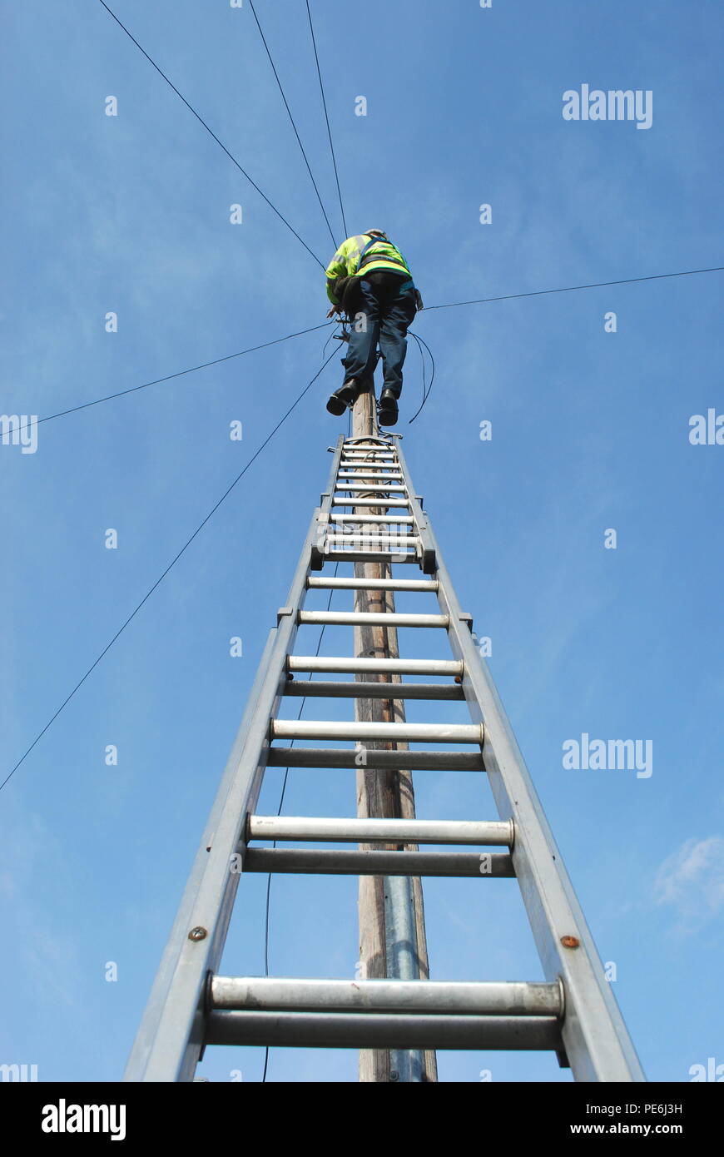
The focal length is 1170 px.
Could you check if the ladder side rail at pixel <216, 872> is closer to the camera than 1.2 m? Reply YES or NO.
NO

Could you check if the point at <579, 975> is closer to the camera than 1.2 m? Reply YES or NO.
NO

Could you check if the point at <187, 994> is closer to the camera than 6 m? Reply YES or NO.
YES

